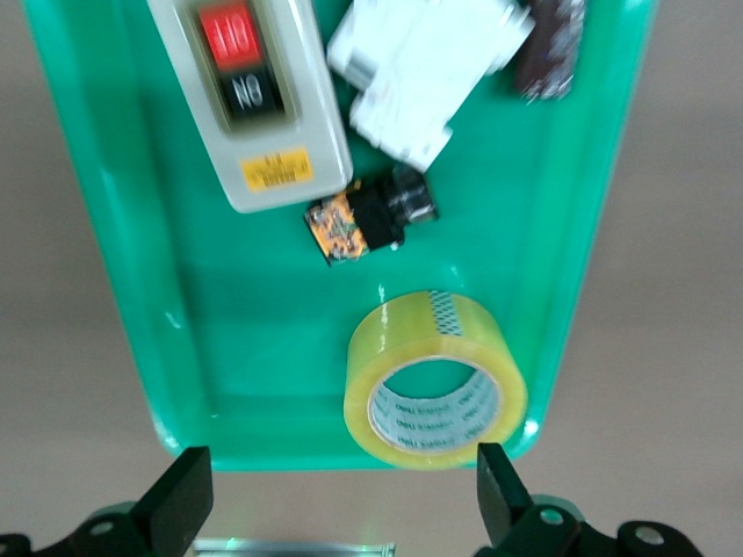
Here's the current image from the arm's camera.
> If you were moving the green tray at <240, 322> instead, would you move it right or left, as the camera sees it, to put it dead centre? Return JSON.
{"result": "right"}
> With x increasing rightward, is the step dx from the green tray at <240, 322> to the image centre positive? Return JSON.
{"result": "yes"}
